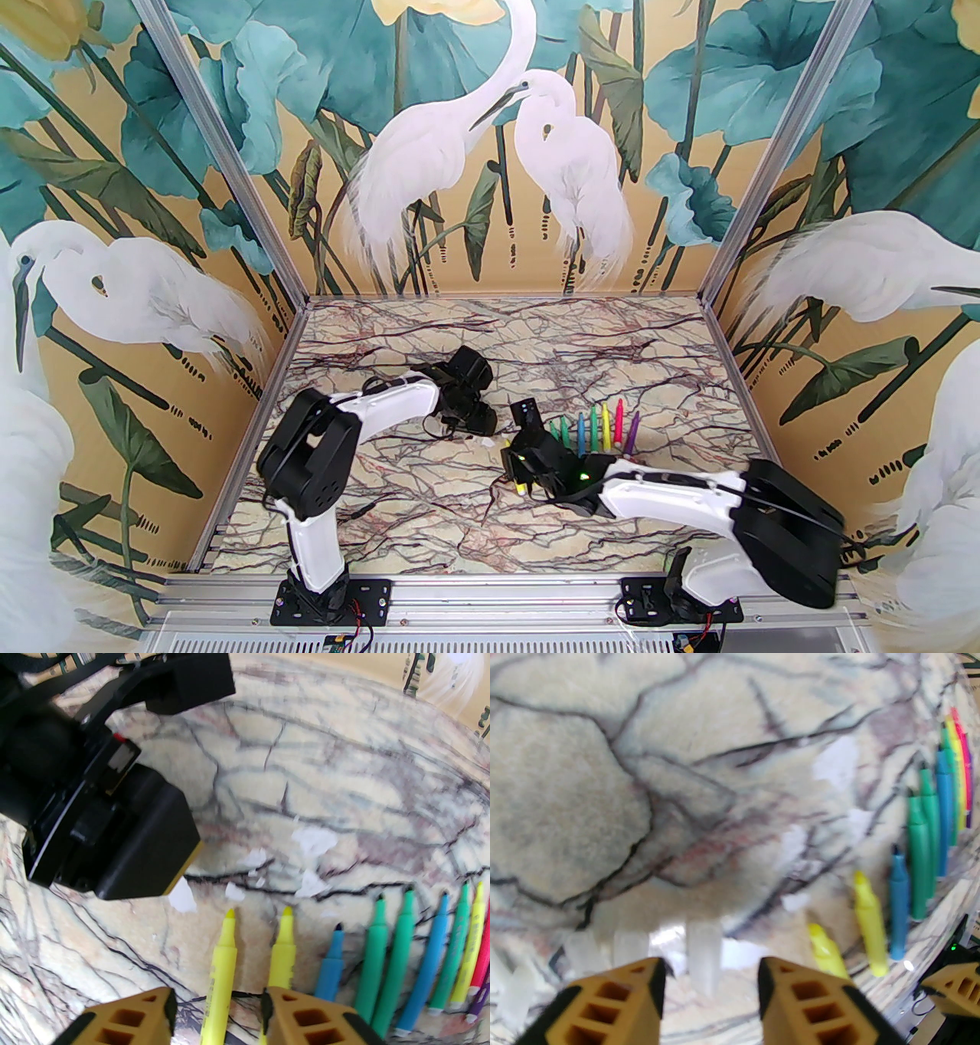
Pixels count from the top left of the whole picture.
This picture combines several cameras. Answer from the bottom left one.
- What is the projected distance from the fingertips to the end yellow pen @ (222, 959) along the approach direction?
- 46 millimeters
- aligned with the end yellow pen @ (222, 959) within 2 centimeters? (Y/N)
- N
